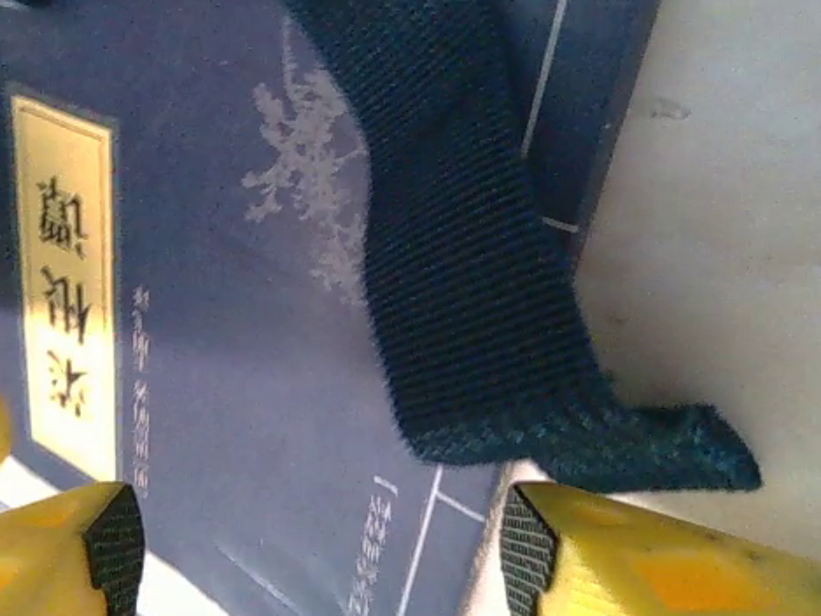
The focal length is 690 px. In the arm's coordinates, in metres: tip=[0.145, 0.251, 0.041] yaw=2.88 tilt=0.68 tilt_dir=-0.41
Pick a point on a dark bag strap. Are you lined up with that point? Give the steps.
Dark bag strap: at (459, 249)
Where the gripper would land if lowered straight down: (413, 437)
Gap right in the image ≈ 0.012 m
Gap up in the image ≈ 0.039 m
Image right, in the arm's axes = (cos(yaw), sin(yaw)) = (cos(2.88), sin(2.88)) = (-0.966, 0.259)
Image up, in the arm's axes = (-sin(yaw), cos(yaw)) = (-0.259, -0.966)
Move = gap right · image right + gap up · image up = 0.012 · (-0.966, 0.259) + 0.039 · (-0.259, -0.966) = (-0.022, -0.035) m
Target = tip + move = (0.145, 0.251) + (-0.022, -0.035) = (0.123, 0.216) m
Length of the move = √((-0.022)² + (-0.035)²) = 0.041 m
Lined up (within 0.02 m)? 0.041 ≥ 0.02, so no
